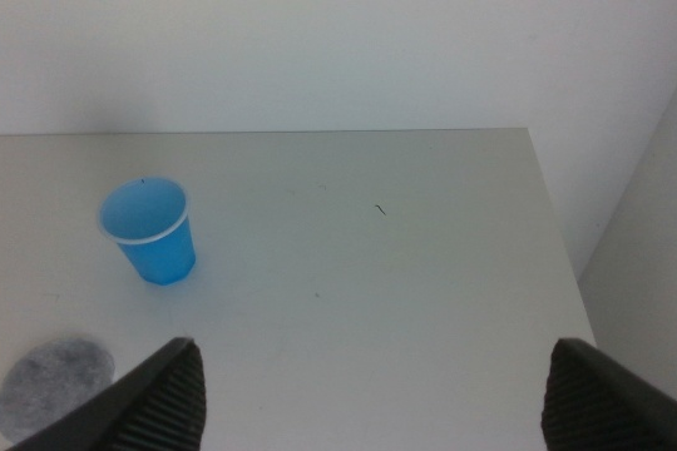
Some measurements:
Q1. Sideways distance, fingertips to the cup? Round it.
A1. left 18 centimetres

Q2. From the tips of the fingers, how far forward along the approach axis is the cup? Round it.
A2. around 37 centimetres

